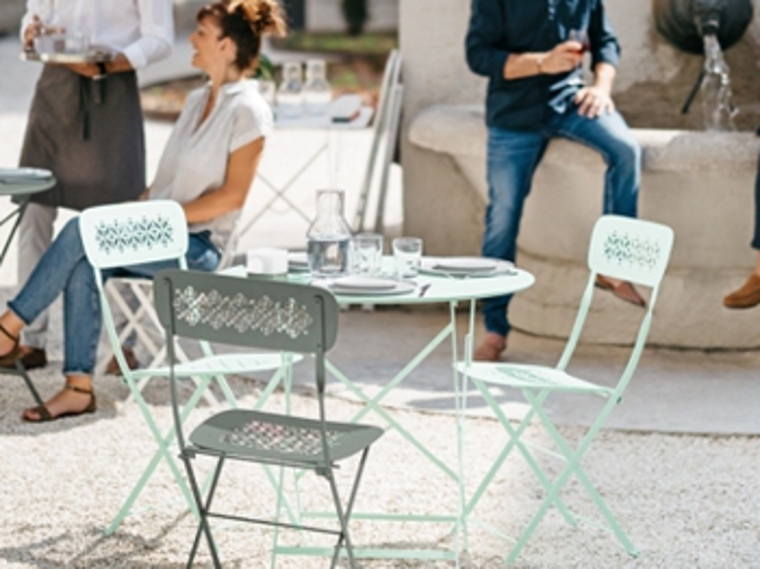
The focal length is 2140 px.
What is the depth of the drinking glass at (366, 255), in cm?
557.8
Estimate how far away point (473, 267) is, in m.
5.660
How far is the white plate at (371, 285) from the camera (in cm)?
535.2
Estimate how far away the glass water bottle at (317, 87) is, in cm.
931.2
